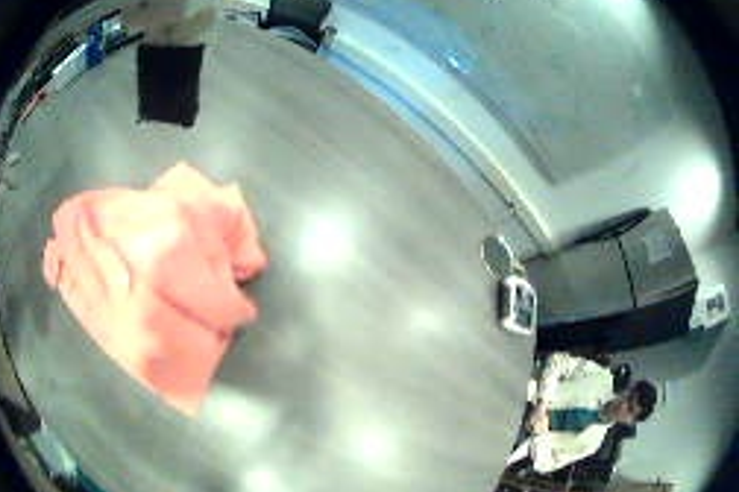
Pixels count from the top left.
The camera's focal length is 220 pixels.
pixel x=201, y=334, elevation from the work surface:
1.9 in
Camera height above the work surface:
13.8 in
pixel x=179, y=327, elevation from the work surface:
1.9 in
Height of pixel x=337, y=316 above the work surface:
0.0 in
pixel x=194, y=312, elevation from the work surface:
2.6 in
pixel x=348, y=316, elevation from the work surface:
0.0 in
